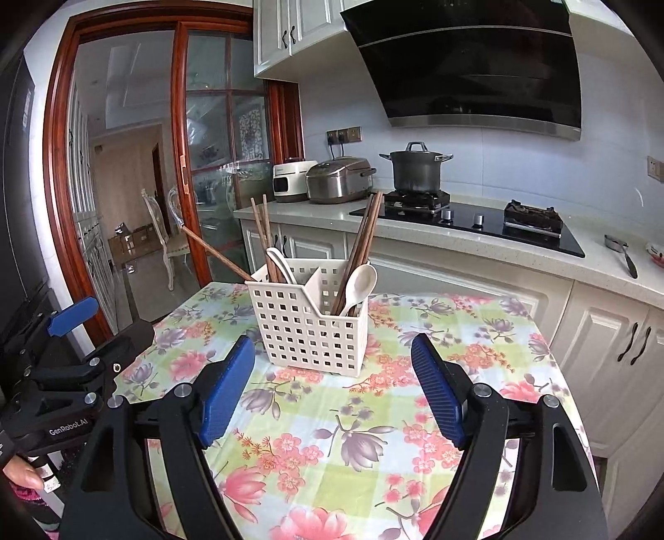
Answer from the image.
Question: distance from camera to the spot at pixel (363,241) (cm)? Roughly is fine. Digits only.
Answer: 34

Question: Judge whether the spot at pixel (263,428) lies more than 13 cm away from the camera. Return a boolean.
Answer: True

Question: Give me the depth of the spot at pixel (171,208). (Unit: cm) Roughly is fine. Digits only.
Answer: 283

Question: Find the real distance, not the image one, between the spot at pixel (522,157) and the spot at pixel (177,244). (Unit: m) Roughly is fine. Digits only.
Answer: 2.90

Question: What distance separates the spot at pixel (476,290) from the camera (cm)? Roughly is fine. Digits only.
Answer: 63

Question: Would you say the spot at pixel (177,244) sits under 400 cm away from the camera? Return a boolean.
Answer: True

